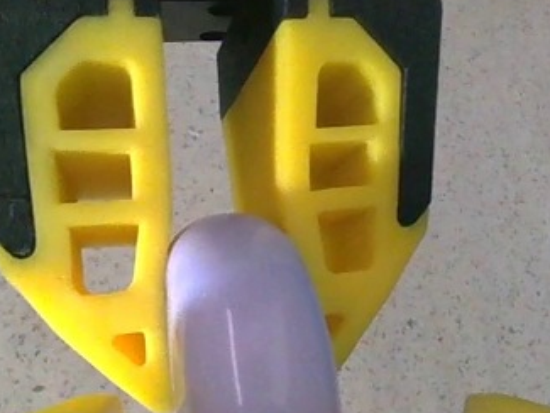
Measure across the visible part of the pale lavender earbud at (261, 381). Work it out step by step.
Physical size ≈ 2.0 cm
Edge pixels: (185, 389), (336, 374)
Size in the image = √((336 - 185)² + (389 - 374)²) = 152 px
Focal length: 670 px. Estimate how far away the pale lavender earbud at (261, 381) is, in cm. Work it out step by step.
Distance = focal length × physical size / size in the image = 670 × 2.0 / 152 = 8.8 cm
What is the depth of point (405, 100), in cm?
10.4
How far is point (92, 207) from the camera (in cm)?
9.5
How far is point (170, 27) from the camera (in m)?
0.143
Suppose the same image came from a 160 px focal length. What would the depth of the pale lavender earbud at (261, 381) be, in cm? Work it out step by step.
Distance = focal length × physical size / size in the image = 160 × 2.0 / 152 = 2.1 cm
